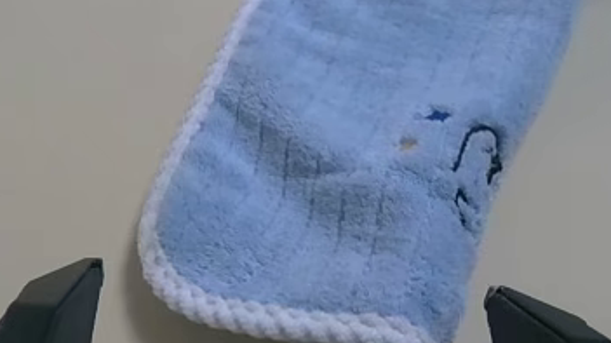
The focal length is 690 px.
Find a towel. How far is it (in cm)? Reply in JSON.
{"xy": [368, 101], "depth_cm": 24.1}
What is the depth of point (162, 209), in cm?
22.7
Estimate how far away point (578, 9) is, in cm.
27.5
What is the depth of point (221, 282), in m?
0.21
